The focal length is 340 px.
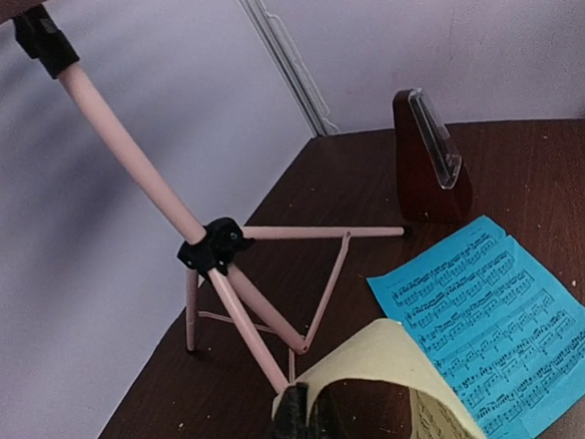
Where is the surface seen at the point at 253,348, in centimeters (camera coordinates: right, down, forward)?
(-3.1, 10.2, 25.3)

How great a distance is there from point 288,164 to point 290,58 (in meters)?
0.282

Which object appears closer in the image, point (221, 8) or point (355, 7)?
point (355, 7)

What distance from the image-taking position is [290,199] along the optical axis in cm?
73.4

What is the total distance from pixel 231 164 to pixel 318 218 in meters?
0.236

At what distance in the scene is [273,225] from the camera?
69.7 cm

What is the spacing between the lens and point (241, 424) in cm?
39.1

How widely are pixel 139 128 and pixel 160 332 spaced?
39.0cm

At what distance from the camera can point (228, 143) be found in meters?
0.722

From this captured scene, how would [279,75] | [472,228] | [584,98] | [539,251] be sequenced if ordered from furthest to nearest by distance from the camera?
1. [279,75]
2. [584,98]
3. [472,228]
4. [539,251]

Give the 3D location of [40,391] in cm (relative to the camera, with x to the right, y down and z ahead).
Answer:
(-43.9, 29.2, 41.9)

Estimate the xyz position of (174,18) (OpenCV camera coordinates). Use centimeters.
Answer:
(-25.0, -42.2, 59.6)

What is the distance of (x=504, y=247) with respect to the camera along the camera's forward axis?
0.391m

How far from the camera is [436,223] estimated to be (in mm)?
488

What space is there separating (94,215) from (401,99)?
513mm

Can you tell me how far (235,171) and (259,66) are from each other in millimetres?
279

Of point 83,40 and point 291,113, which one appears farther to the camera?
point 291,113

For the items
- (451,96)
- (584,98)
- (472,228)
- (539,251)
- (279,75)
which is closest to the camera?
(539,251)

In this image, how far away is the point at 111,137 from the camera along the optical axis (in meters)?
0.214

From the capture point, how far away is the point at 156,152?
1.961 feet

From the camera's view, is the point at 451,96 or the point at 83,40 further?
the point at 451,96

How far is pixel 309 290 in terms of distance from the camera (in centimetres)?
51.9

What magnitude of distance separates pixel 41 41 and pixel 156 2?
0.524 m
